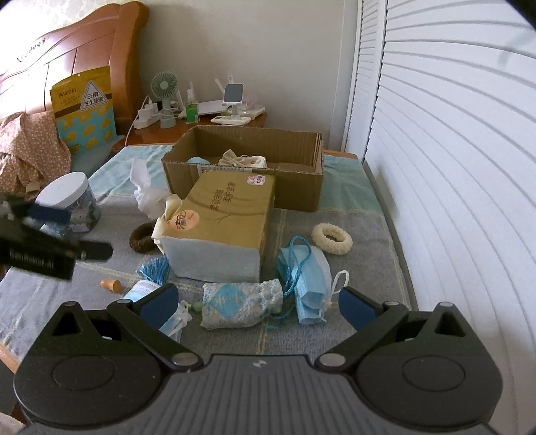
Query: whats closer to the camera the open cardboard box or the pale blue patterned drawstring pouch
Reply in plain English.
Result: The pale blue patterned drawstring pouch is closest.
Query: How long is the pale blue patterned drawstring pouch from one end to the other? Reply in plain English.
Result: About 2.9 in.
Query: At what distance from the camera does the blue face mask appear? Reply in plain English.
Result: It's 8.3 in away.
